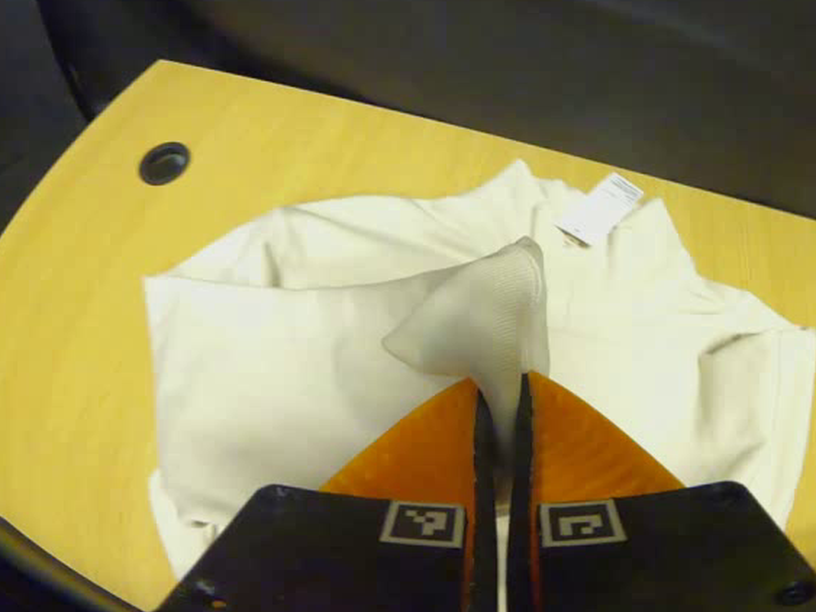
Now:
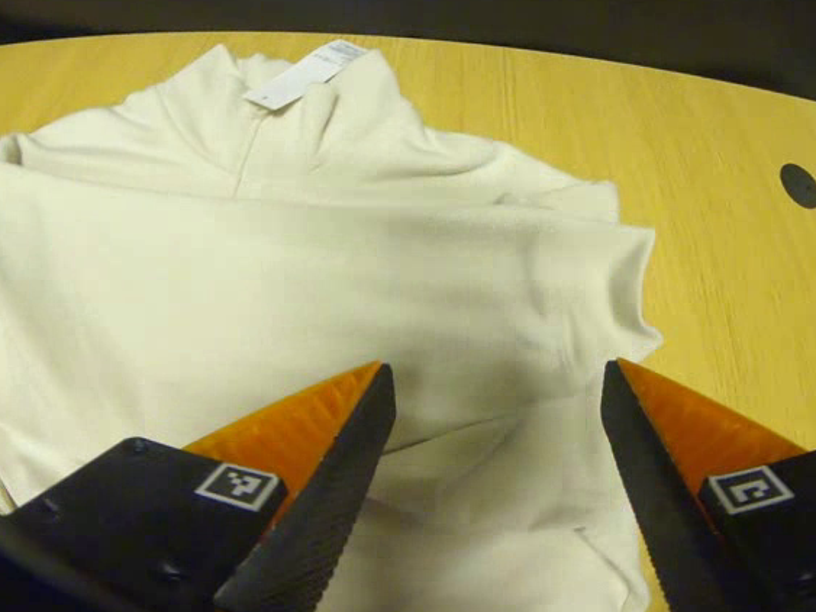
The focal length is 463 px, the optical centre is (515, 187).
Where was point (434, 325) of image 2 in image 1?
[703, 435]
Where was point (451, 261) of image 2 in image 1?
[714, 387]
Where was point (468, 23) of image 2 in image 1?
[731, 182]
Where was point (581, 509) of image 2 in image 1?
hidden
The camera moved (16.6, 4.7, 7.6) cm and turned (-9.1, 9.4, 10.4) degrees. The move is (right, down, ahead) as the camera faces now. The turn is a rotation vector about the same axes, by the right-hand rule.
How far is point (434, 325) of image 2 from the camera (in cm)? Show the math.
Match in image 1: (703, 435)
Lens distortion: too large to triangulate
Depth: about 24.7 cm
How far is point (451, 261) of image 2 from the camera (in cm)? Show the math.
Match in image 1: (714, 387)
Lens distortion: too large to triangulate
Depth: about 27.8 cm
